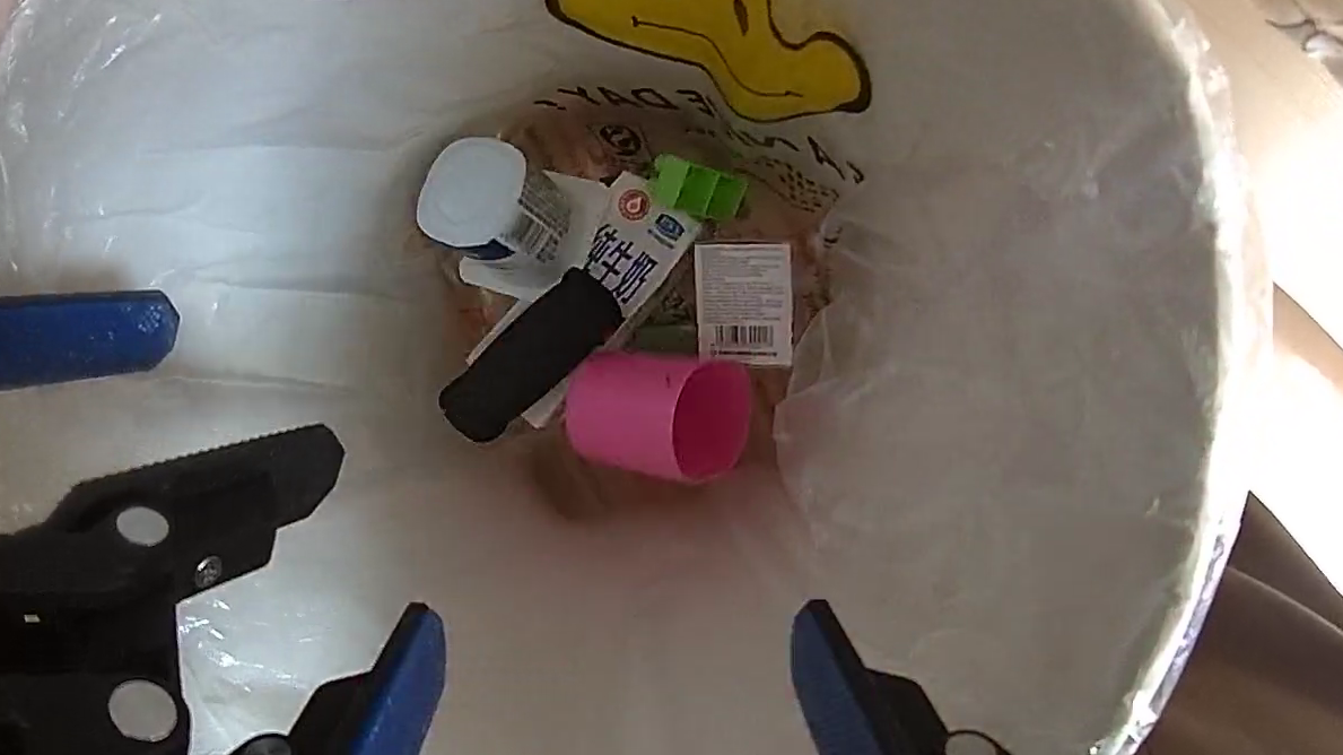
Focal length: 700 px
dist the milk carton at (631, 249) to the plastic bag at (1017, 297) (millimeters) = 209
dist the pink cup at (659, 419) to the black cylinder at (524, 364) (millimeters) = 68
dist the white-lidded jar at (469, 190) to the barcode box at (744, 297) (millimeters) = 124
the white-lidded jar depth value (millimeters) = 255
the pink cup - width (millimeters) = 50
